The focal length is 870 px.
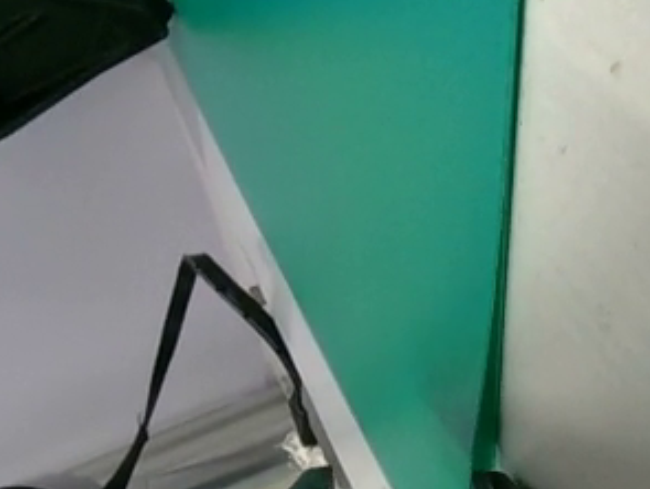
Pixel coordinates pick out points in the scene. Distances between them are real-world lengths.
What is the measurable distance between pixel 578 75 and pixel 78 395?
24.43 inches

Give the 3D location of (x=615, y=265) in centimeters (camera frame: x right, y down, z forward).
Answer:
(2.6, 0.2, 7.7)

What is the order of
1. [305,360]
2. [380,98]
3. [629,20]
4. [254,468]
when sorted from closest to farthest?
1. [629,20]
2. [380,98]
3. [305,360]
4. [254,468]

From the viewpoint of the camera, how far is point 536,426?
0.11 meters

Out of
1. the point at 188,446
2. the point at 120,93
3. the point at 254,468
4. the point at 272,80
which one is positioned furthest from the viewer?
the point at 188,446

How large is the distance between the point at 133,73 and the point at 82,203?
0.295 feet

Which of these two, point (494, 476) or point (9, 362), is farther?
point (9, 362)

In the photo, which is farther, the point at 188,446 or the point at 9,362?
the point at 188,446

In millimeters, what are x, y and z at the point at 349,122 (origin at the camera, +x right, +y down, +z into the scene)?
(4, -20, 146)

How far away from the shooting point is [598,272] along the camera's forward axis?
0.265ft

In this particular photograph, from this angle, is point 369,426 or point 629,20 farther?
point 369,426

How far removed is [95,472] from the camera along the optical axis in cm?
69.7

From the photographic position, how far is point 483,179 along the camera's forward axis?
9.9cm

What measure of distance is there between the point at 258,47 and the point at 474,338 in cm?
9.8

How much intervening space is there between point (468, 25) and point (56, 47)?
0.23m

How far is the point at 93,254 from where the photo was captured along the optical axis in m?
0.58

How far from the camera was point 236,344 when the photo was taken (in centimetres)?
67.1

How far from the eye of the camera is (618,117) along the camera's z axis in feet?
0.23

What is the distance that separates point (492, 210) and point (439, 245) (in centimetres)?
2.2

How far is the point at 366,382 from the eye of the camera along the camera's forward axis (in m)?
0.20

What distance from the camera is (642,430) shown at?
8.2 cm

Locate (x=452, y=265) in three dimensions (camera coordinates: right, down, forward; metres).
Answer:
(0.018, 0.003, 0.119)

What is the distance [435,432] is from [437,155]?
6.4 centimetres
